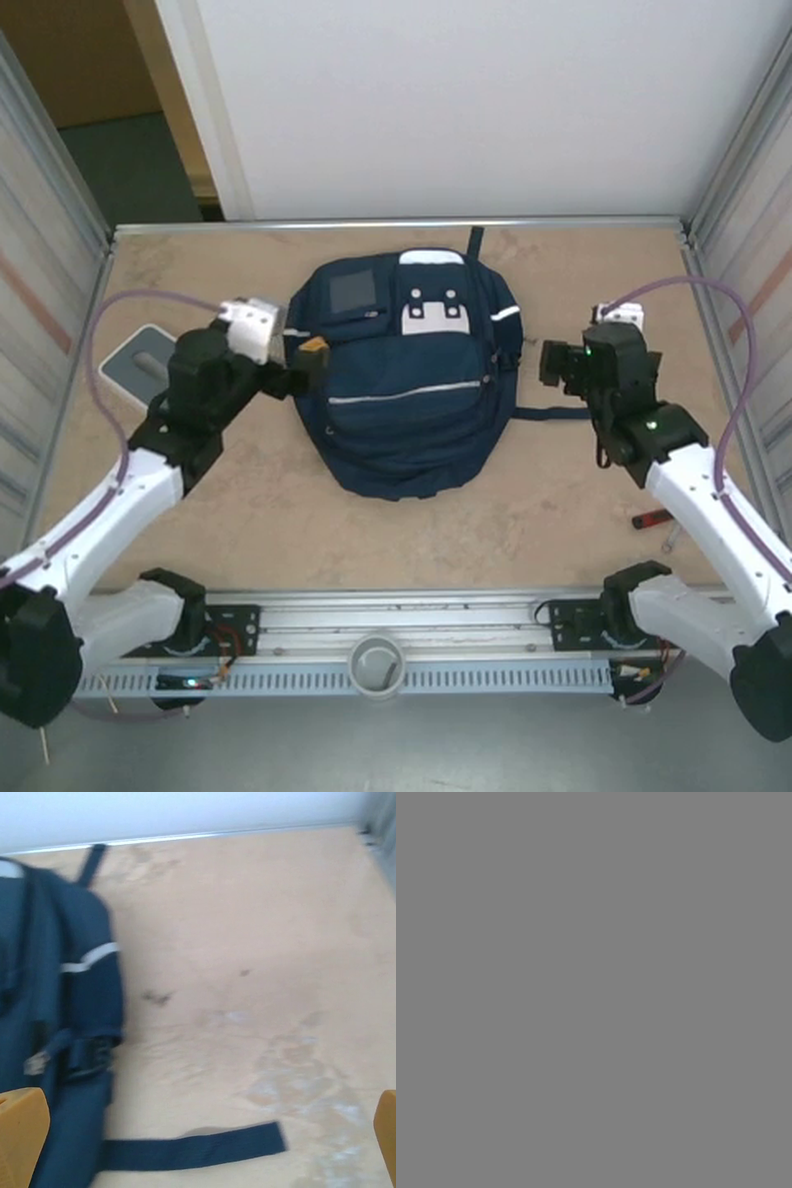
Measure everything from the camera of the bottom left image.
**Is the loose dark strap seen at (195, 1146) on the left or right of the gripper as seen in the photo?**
For the loose dark strap seen at (195, 1146), it's left.

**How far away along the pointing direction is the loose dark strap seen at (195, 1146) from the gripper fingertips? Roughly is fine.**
Something like 11 centimetres.

